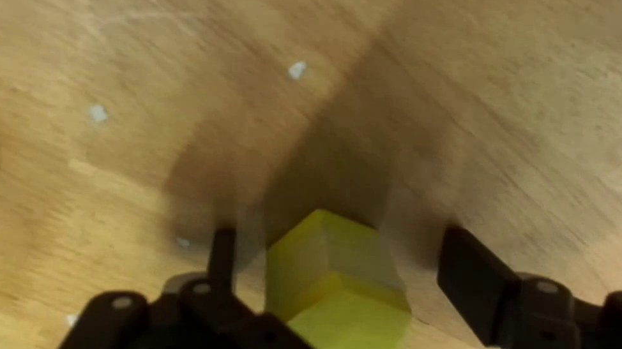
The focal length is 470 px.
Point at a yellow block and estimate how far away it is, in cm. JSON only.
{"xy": [340, 286], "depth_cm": 12.1}
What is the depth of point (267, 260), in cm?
16.1
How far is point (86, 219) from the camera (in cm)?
16.1
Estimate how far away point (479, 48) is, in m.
0.133
